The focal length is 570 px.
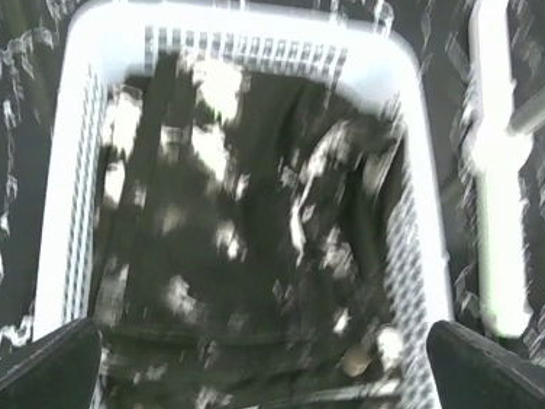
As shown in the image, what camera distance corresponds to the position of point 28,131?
487 millimetres

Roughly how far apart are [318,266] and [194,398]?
0.131m

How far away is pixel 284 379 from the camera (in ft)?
1.236

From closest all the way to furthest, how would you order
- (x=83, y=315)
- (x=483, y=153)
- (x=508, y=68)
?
1. (x=83, y=315)
2. (x=483, y=153)
3. (x=508, y=68)

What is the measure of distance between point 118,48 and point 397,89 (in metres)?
0.219

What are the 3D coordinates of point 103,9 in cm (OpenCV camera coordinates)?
(-12.2, -14.0, 42.3)

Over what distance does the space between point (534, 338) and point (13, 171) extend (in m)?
0.480

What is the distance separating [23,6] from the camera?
0.535m

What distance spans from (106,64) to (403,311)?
0.290 meters

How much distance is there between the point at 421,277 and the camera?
1.308ft

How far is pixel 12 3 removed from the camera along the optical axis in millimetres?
534

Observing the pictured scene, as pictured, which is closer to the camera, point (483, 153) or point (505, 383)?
point (505, 383)

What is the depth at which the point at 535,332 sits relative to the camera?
50.9 centimetres

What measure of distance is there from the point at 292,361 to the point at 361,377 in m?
0.053

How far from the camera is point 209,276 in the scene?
0.408 meters

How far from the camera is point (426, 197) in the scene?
0.417 m

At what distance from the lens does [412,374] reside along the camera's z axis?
0.388m

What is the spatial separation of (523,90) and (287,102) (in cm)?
31.9

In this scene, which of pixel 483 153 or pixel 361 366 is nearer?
pixel 361 366

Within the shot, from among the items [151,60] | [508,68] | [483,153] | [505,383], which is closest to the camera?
[505,383]

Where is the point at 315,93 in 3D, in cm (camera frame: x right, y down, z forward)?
(3.3, -8.5, 44.5)

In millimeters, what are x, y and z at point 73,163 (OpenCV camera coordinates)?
(-131, -27, 376)

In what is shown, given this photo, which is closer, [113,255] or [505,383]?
[505,383]
